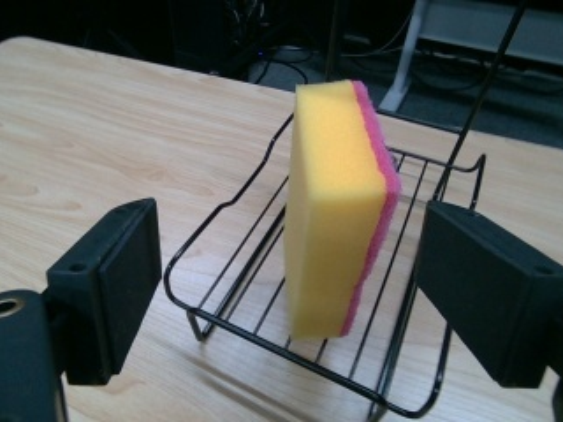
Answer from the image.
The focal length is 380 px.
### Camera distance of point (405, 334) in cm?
24 centimeters

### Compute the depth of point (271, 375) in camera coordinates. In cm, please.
22 centimeters

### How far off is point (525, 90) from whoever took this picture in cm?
171 centimeters

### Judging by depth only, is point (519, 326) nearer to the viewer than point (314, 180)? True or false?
True

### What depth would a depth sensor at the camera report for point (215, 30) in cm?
137 centimeters

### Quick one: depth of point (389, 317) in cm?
25 centimeters

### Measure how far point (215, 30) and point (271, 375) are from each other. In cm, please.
139 centimeters

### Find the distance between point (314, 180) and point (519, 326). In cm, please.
7 centimeters

